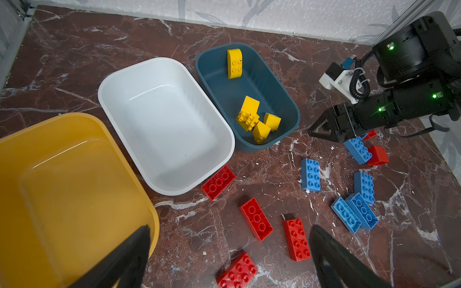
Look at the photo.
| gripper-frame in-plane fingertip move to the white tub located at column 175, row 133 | 11.1 cm to the left, 4.8 cm down |
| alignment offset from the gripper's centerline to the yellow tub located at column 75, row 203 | 24.8 cm to the left, 11.2 cm down |
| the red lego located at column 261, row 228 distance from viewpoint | 29.9 cm |
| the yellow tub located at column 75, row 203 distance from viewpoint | 26.3 cm |
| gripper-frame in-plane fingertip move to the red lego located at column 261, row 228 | 6.2 cm to the right, 17.8 cm down |
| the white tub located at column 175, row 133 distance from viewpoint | 34.2 cm |
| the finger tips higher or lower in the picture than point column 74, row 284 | higher |
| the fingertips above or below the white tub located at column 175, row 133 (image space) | below |
